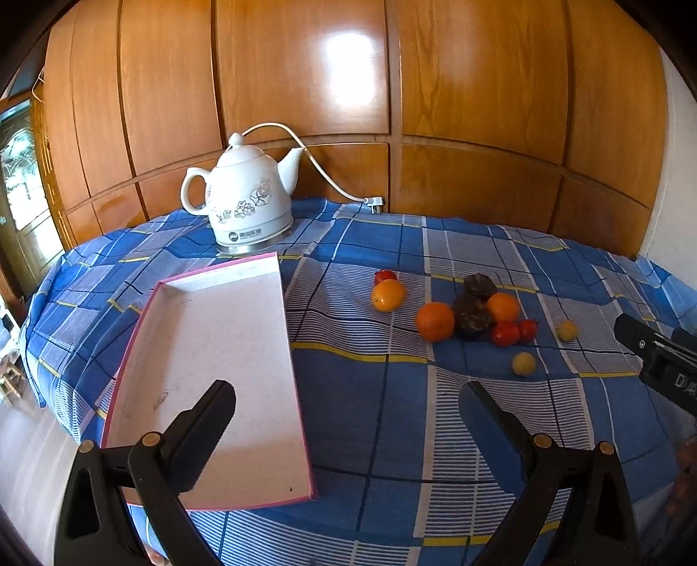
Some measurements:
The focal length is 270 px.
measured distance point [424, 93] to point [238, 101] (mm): 392
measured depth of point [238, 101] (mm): 429
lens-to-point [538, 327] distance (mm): 270
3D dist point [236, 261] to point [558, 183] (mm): 652
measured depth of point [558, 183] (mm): 404
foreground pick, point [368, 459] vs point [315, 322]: point [368, 459]
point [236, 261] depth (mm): 342
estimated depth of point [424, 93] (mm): 373
